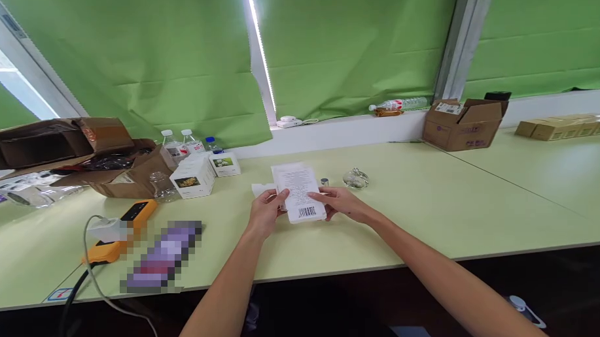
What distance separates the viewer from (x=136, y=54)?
0.563 metres

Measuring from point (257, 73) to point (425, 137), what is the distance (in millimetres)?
709

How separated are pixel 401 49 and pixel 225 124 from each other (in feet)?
2.318

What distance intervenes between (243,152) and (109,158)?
43.5 cm

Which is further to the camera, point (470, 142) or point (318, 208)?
point (470, 142)

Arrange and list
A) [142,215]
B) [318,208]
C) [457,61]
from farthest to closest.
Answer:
[457,61] → [142,215] → [318,208]

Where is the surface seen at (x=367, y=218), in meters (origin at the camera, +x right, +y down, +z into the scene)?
(0.124, 0.121, 0.400)

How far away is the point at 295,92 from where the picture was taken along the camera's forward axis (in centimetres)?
77.7

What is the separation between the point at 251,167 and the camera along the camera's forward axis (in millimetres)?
757

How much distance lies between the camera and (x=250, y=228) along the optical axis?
0.397m

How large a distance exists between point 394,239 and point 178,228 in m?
0.424

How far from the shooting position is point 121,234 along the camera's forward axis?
1.488ft

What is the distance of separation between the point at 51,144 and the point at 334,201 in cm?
92.8

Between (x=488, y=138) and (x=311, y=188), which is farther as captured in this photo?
(x=488, y=138)

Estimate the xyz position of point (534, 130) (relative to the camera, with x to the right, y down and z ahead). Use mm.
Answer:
(828, -181, 750)

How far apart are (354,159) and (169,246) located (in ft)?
2.097

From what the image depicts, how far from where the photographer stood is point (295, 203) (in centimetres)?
43.7

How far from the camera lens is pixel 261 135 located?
0.764m

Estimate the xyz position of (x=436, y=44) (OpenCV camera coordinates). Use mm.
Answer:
(479, -579, 688)

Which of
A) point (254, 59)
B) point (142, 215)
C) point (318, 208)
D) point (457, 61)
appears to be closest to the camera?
point (318, 208)

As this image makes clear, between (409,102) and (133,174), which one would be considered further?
(409,102)

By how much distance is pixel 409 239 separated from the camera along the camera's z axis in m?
0.358

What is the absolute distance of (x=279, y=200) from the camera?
432mm
